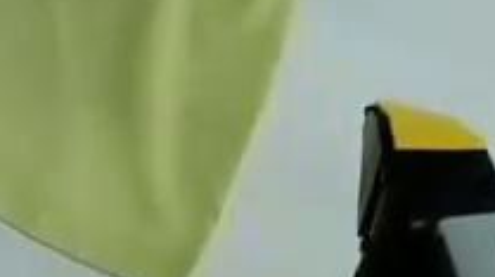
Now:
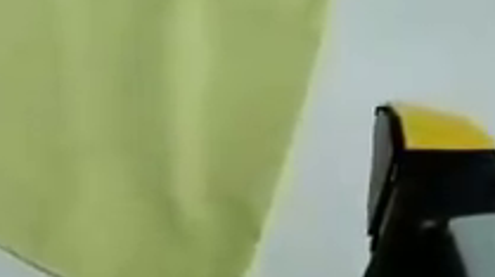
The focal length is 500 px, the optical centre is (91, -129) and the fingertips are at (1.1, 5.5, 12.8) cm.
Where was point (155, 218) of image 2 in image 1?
[129, 196]
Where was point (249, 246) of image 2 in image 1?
[209, 223]
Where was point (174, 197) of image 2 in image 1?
[147, 179]
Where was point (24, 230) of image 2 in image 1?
[13, 201]
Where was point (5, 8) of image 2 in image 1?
[2, 2]
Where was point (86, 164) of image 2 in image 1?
[70, 145]
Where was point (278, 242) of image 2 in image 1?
[236, 222]
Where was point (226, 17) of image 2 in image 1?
[200, 20]
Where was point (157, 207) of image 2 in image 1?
[132, 186]
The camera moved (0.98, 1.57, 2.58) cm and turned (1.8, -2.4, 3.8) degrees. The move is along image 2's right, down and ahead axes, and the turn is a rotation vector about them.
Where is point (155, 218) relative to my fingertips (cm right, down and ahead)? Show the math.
In image 1: (129, 196)
Lens distortion: noticeable, but triangulation still works here
With the camera's turn undone = (129, 196) rotated by (-1.8, 2.4, -3.8) degrees = (174, 216)
Disparity in x = 174 - 155 = 19 px
Pixels from centre = 174 - 91 = 83 px
Depth = (focal length * move right - pixels from centre * move ahead) / disparity = (500 * 0.98 - 83 * 2.58) / 19 = (490 - 214.14) / 19 = 275.86 / 19 = 14.5 cm
Right of the camera: about 2.3 cm
Down from the camera: about 12.3 cm
Offset = (right, down, depth) - fingertips = (2.3, 12.3, 14.5) - (1.1, 5.5, 12.8) = (1.2, 6.8, 1.7) cm
Between the fingers? no
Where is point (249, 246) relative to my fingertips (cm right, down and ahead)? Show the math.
In image 1: (209, 223)
Lens distortion: too large to triangulate
Depth: about 13.6 cm
Right of the camera: about 5.7 cm
Down from the camera: about 13.5 cm
Offset = (right, down, depth) - fingertips = (5.7, 13.5, 13.6) - (1.1, 5.5, 12.8) = (4.6, 8.0, 0.8) cm
Between the fingers? no
